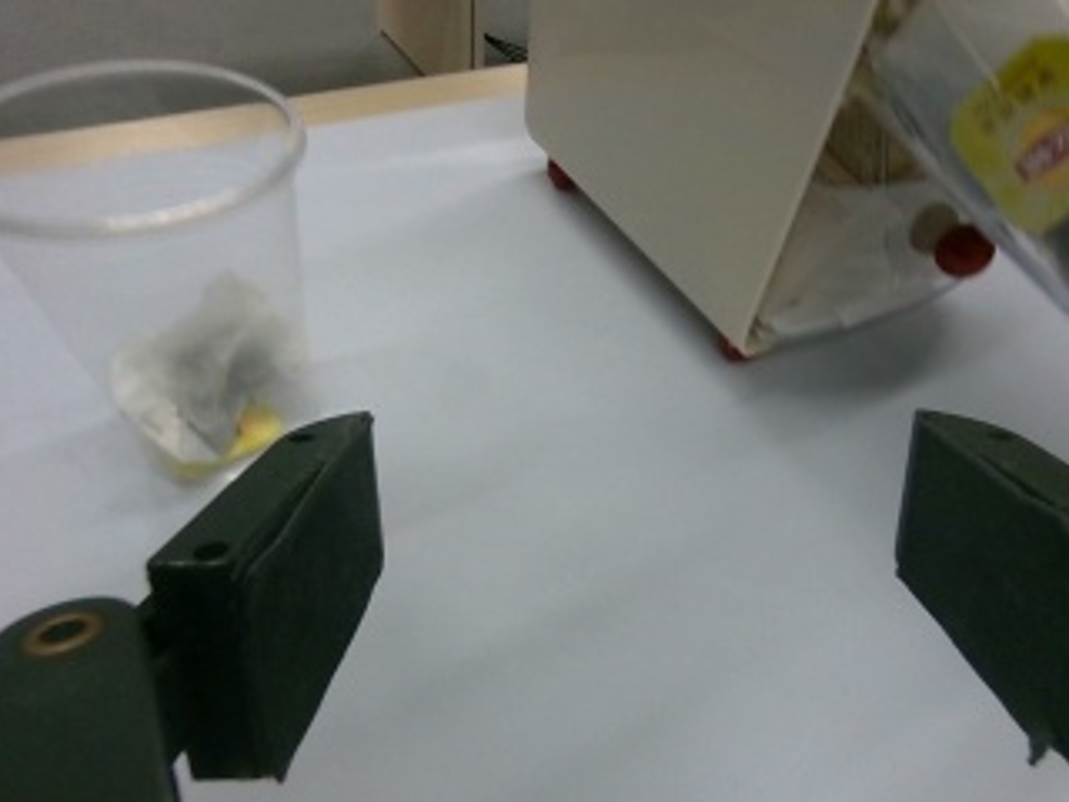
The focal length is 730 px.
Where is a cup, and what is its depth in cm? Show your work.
Position in the image: (115, 165)
Opposite edges: (55, 326), (298, 117)
Span in the image = sqrt((298 - 55)^2 + (326 - 117)^2) = 321 px
True span: about 7.3 cm
Depth = focal length * true span / span in the image = 730 * 7.3 / 321 = 16.6 cm
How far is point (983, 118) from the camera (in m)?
0.15
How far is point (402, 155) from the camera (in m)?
0.34
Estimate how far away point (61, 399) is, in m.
0.22
